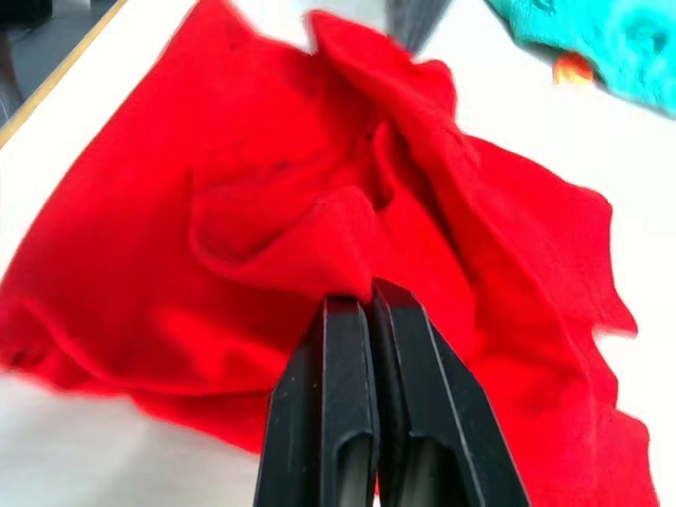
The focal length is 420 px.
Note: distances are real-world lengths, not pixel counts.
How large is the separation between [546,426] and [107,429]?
4.77 inches

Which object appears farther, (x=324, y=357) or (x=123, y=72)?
(x=123, y=72)

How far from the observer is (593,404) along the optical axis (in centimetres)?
12.6

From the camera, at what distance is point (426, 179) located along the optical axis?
15.1 centimetres

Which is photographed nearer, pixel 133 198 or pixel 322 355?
pixel 322 355

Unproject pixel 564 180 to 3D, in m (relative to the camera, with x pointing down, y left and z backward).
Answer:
(-0.041, -0.126, -0.230)

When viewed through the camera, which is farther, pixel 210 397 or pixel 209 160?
pixel 209 160

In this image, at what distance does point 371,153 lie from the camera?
0.526 feet

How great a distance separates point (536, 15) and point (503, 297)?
28.4 cm

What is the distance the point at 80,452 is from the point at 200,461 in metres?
0.03

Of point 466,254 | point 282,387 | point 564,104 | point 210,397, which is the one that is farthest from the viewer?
point 564,104

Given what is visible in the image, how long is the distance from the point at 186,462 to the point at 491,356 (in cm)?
9.8

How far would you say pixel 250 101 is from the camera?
0.17 metres

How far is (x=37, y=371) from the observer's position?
0.10 meters

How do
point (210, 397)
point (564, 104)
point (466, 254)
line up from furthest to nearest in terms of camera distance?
point (564, 104) > point (466, 254) > point (210, 397)

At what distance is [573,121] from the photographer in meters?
0.28

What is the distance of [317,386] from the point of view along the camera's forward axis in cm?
6.2

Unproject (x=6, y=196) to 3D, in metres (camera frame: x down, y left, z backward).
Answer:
(-0.016, 0.097, -0.120)

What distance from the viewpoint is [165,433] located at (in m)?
0.10

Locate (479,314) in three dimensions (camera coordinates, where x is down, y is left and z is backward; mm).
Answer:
(21, -48, -143)

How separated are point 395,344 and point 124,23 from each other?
190 mm

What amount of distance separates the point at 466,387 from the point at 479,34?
12.23 inches

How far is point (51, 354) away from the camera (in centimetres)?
10.2
